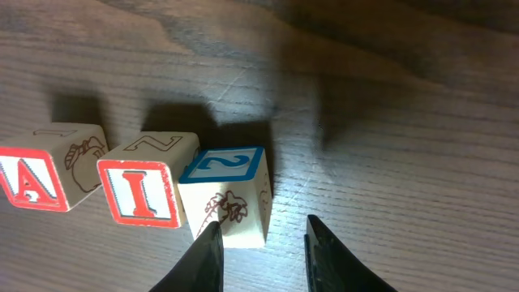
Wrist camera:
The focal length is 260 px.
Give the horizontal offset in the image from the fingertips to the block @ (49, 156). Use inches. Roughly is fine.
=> 3 left
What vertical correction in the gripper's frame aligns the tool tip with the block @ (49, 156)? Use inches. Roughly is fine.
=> 1 up
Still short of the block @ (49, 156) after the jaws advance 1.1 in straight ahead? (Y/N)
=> N
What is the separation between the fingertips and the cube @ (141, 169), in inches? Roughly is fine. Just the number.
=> 2
